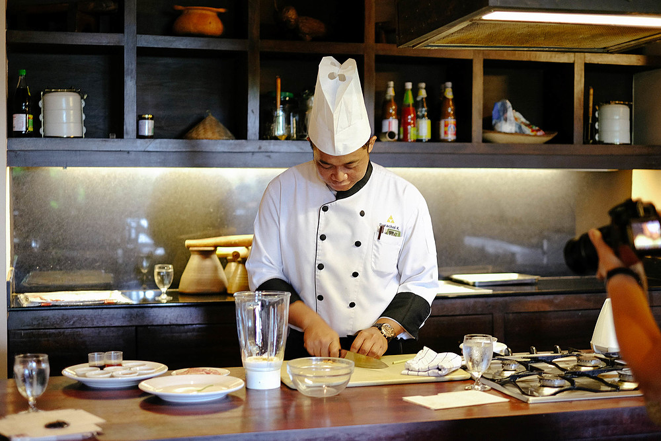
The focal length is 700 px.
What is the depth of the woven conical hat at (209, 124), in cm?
335.4
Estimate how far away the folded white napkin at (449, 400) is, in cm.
164.0
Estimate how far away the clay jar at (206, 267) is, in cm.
333.4
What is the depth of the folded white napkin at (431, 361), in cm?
185.5
